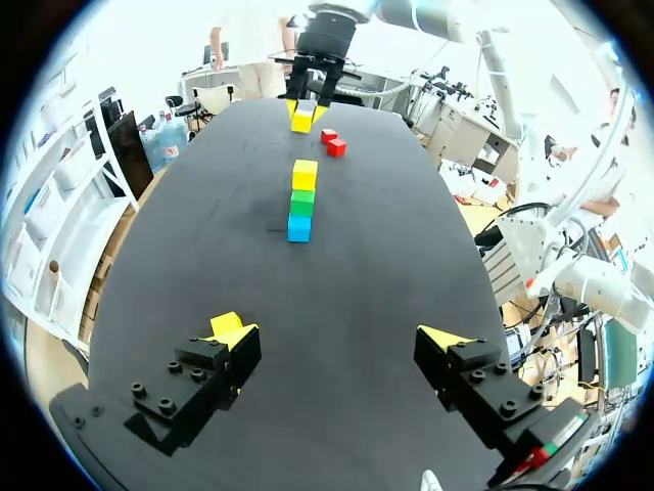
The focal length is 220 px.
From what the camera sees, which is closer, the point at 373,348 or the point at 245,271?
the point at 373,348

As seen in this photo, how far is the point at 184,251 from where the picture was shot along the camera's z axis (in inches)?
10.52

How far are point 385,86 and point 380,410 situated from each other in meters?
2.99

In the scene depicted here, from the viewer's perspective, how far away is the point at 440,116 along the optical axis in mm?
1691

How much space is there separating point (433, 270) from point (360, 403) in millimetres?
229

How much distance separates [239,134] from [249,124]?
73 millimetres

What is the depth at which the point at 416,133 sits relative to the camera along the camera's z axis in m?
2.32

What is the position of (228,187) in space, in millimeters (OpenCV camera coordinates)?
(-202, -117, 354)

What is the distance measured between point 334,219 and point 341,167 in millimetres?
157

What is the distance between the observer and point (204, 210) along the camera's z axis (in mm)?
316

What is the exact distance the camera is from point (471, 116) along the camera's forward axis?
4.711ft

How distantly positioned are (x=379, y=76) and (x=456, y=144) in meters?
1.26

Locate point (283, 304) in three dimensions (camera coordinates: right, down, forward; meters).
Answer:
(-0.066, 0.067, 0.255)

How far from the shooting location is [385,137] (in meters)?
0.57

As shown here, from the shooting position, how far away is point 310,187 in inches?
11.06

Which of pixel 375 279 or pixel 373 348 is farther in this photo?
pixel 375 279

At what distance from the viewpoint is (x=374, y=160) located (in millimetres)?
480

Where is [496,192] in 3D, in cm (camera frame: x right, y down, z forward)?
(169.7, -61.3, 177.6)

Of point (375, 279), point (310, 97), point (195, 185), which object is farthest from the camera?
point (310, 97)

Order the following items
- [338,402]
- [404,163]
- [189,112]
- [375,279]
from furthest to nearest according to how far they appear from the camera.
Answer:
[189,112], [404,163], [375,279], [338,402]

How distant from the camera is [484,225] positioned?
5.502ft

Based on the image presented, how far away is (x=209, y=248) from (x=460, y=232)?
45.5 centimetres
